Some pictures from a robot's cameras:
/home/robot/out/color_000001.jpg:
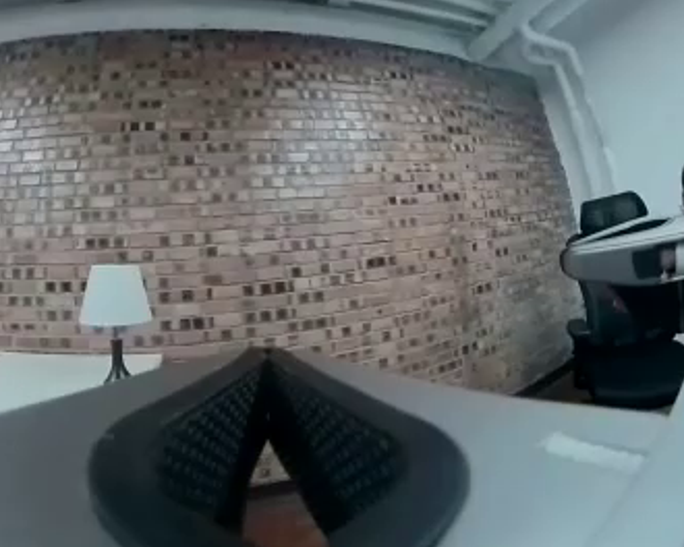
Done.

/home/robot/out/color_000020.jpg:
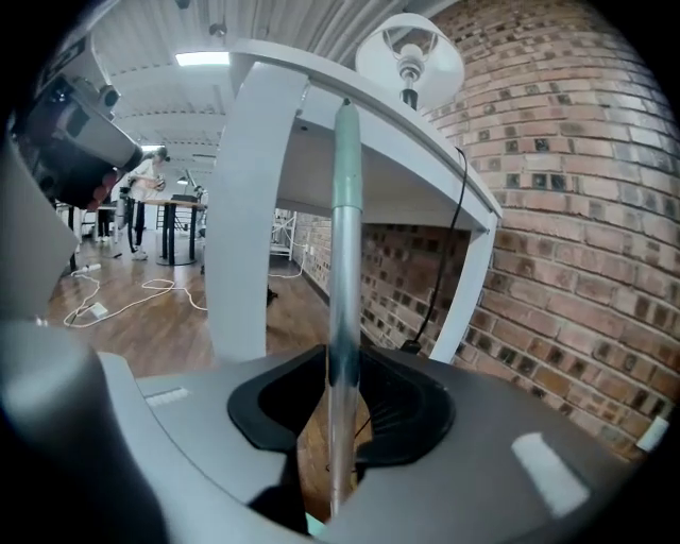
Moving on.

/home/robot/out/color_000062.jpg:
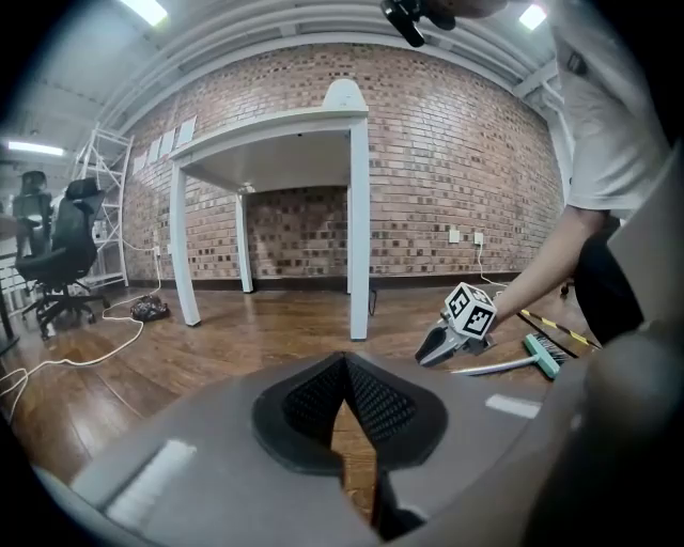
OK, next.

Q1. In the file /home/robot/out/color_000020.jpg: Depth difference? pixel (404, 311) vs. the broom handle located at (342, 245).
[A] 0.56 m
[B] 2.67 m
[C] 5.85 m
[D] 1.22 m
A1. A

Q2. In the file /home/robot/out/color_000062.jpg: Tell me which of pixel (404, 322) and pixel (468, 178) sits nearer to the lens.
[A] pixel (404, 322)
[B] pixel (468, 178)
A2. A

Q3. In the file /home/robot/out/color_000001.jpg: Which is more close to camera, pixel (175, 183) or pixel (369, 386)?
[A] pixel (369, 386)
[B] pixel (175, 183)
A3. A

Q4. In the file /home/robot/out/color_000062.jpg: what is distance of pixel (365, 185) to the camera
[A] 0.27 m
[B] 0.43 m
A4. B

